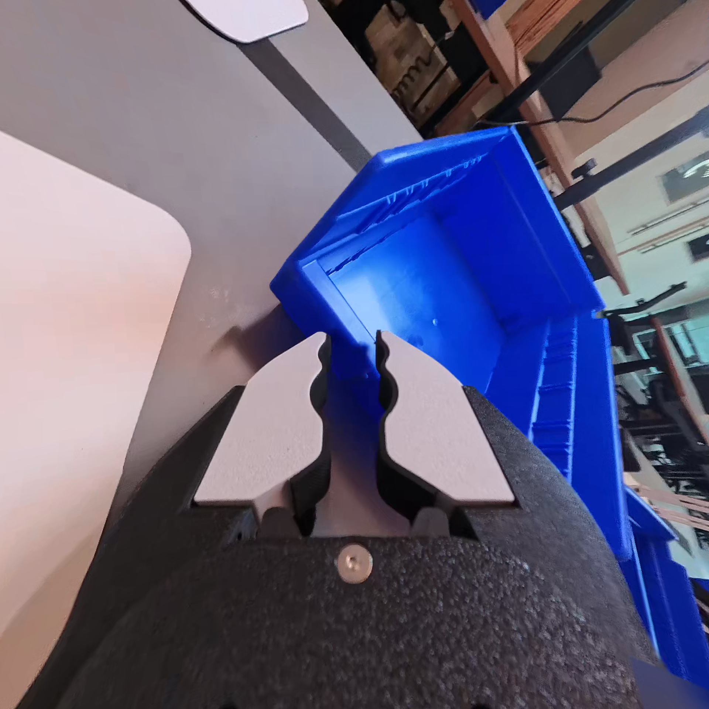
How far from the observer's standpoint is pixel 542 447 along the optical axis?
8.37 inches

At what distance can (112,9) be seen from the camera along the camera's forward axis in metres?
0.169

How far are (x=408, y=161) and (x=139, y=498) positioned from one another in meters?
0.149

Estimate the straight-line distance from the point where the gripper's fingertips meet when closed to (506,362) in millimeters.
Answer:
246

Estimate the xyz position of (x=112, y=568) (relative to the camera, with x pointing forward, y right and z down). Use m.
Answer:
(0.052, -0.043, 0.038)

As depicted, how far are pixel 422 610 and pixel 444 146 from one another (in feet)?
0.628

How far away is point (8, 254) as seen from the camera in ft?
0.364

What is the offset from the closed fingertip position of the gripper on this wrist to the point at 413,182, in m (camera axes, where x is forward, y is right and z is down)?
(0.023, 0.033, -0.088)

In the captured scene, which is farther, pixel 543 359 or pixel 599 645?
pixel 543 359

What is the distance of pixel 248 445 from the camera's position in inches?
2.95

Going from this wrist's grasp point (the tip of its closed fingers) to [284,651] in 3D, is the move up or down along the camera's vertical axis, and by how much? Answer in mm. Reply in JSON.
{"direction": "down", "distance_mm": 49}

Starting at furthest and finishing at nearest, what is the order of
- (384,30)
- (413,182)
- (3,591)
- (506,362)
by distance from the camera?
(384,30)
(506,362)
(413,182)
(3,591)

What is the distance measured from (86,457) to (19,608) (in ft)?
0.142

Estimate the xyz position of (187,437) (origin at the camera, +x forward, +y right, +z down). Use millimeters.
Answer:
(77, -43, 21)

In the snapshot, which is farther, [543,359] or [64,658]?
[543,359]

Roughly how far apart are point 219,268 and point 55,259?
65 millimetres

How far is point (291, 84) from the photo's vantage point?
0.837 ft

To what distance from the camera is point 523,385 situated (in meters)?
0.276

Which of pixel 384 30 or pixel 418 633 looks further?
pixel 384 30

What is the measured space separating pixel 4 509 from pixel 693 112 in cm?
536.5

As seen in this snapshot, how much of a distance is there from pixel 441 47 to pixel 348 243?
148.5cm

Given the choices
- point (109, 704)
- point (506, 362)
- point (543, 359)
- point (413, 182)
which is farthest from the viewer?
point (506, 362)

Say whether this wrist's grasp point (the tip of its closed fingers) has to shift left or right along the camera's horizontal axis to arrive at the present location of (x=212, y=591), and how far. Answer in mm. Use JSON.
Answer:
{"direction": "left", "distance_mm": 22}

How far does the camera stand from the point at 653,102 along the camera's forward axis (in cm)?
313.5

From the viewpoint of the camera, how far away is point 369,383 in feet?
0.520

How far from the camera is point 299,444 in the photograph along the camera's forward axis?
7.5 centimetres

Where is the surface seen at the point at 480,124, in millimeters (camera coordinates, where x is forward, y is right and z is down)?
(1192, 507, -922)
